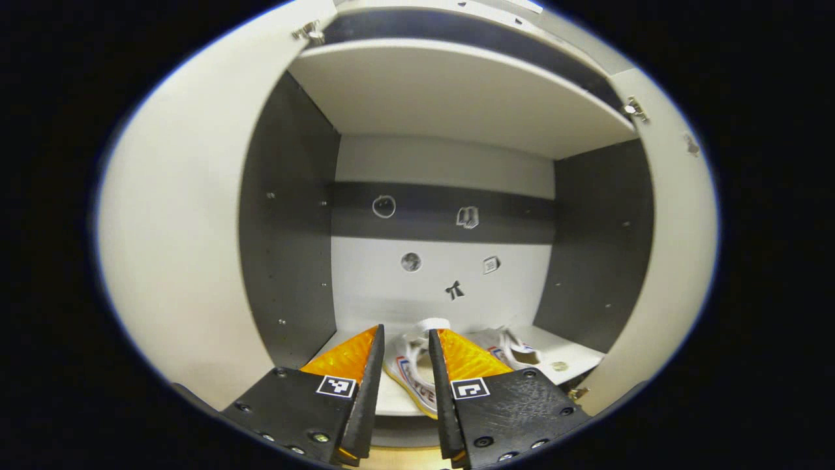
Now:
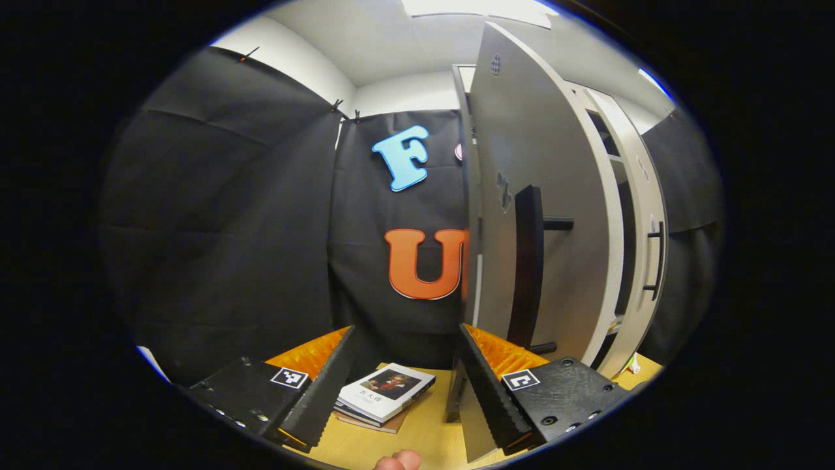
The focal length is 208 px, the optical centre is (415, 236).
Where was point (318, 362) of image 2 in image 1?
on the gripper
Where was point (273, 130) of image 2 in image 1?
out of view
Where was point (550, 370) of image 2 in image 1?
on the gripper
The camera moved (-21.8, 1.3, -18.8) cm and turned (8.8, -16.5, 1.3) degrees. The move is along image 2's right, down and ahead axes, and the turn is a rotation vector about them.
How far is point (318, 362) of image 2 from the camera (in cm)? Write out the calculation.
In image 1: it moves with the camera, so can't triangulate
Estimated depth ~ 8.5 cm
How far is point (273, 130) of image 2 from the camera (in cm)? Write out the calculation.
In image 1: out of view, so can't triangulate
Estimated depth ~ 52.4 cm
